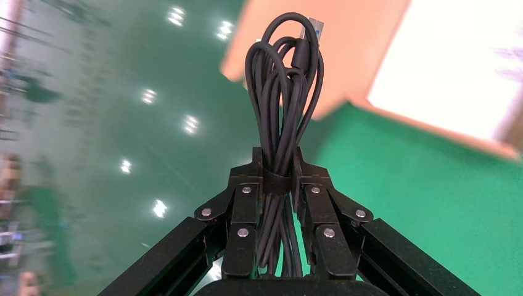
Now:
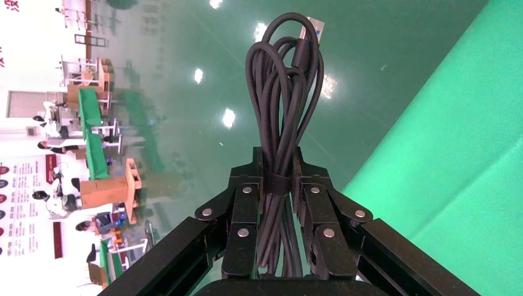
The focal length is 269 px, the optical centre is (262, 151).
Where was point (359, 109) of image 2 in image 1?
hidden
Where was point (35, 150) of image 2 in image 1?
out of view
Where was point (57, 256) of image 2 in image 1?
out of view
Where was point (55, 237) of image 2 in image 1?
out of view
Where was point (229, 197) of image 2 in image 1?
on the gripper
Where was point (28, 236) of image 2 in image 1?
out of view
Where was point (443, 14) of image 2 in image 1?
hidden
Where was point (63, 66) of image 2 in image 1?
out of view
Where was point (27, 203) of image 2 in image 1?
out of view
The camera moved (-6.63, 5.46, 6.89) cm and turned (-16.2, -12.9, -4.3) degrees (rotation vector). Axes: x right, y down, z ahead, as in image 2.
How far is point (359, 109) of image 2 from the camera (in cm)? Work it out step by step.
In image 1: hidden, so can't triangulate
Estimated depth ~ 45.4 cm
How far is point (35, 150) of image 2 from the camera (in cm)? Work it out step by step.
In image 1: out of view, so can't triangulate
Estimated depth ~ 394.6 cm
